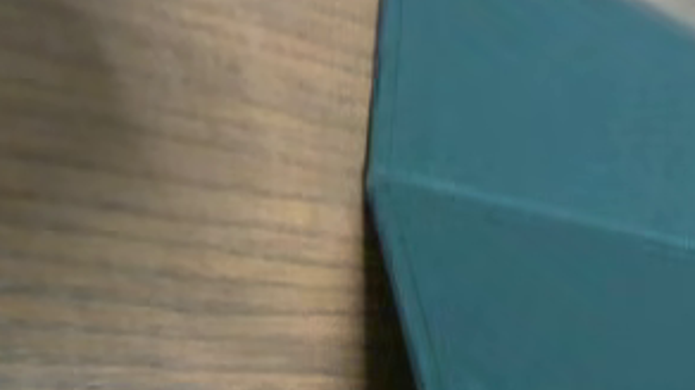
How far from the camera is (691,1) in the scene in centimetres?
27.8

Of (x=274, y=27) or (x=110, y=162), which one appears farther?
(x=274, y=27)

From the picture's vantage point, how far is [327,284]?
0.170m

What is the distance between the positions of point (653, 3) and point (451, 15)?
0.327 feet

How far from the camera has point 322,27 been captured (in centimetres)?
17.5

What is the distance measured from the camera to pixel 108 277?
0.139 m

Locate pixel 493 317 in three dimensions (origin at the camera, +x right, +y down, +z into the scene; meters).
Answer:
(0.033, 0.028, 0.179)

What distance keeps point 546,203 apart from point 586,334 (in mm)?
38

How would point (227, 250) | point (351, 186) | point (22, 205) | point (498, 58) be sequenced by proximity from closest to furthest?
point (22, 205)
point (227, 250)
point (351, 186)
point (498, 58)

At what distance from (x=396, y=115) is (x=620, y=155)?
91 millimetres

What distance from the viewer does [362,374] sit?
0.572 feet

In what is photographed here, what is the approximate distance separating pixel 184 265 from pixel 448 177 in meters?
0.074

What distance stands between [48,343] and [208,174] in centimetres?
4.4

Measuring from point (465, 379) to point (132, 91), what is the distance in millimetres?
89

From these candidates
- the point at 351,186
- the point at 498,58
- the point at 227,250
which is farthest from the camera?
the point at 498,58

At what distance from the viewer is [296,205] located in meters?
0.166

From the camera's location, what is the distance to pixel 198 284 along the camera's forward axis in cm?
15.1

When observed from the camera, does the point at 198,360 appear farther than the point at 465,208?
No

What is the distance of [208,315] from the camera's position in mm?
151

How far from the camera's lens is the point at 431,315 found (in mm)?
167

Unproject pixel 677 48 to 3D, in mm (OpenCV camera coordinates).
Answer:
(111, -50, 268)

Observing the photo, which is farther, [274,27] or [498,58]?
[498,58]

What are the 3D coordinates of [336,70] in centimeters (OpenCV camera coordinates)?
(-0.3, -2.8, 17.6)
